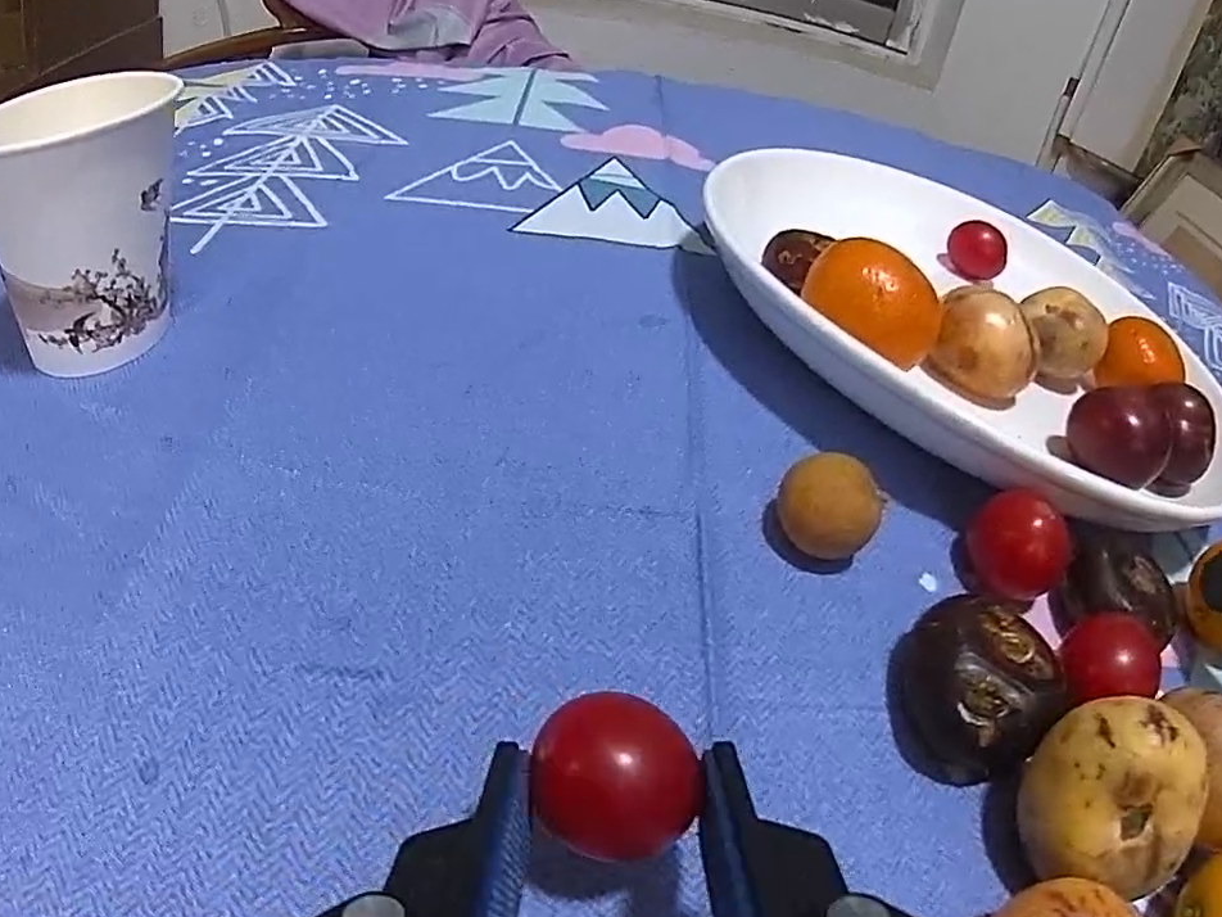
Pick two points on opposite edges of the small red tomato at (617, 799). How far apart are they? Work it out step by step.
Actual size ≈ 2.6 cm
Edge pixels: (617, 692), (617, 861)
Apparent size = 861 − 692 = 169 px
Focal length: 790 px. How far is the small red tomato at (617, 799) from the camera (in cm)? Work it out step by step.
Distance from the camera = focal length × actual size / apparent size = 790 × 2.6 / 169 = 12.2 cm
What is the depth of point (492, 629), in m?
0.17
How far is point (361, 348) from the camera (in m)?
0.23
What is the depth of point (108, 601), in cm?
15.3
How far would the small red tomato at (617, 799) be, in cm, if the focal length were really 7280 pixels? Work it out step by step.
Distance from the camera = focal length × actual size / apparent size = 7280 × 2.6 / 169 = 112.0 cm
